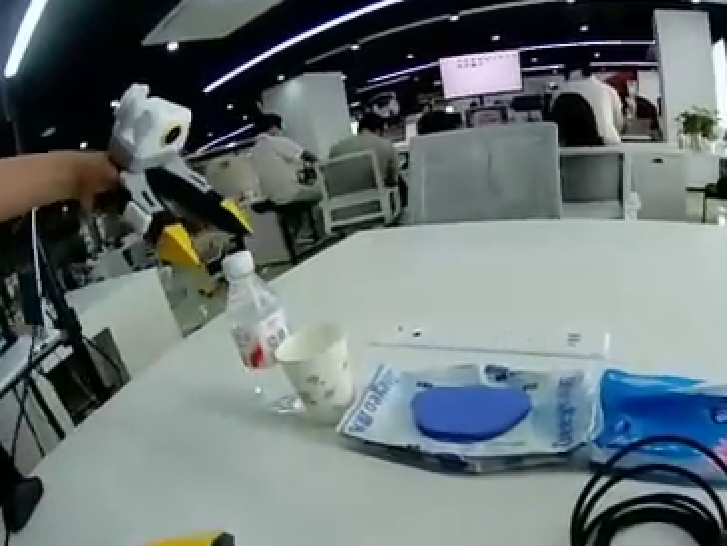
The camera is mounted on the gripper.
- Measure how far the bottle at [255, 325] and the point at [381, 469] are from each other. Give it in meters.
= 0.20
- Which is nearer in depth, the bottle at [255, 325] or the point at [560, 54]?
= bottle at [255, 325]
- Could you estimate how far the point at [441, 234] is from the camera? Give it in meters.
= 1.05
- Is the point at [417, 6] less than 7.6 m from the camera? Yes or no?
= Yes
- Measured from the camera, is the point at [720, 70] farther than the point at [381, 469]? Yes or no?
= Yes
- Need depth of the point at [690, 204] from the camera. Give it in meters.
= 2.40
